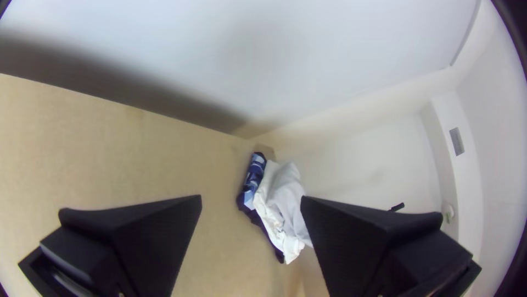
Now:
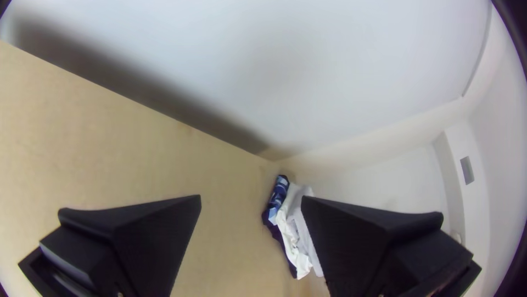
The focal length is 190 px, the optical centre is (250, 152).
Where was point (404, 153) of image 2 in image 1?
[389, 123]
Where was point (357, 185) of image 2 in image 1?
[341, 156]
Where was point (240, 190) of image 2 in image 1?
[208, 175]
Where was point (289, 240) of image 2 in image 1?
[271, 224]
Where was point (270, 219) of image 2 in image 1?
[246, 203]
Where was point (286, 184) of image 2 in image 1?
[262, 162]
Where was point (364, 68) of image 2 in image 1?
[342, 31]
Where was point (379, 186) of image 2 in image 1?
[364, 156]
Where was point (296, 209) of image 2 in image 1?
[277, 191]
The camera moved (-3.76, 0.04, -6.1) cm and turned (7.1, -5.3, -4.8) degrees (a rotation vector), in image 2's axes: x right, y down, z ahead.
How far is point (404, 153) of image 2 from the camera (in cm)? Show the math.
In image 1: (389, 123)
Lens distortion: too large to triangulate
Depth by eye ~ 147.9 cm
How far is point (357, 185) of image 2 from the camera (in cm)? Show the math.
In image 1: (341, 156)
Lens distortion: too large to triangulate
Depth by eye ~ 171.2 cm
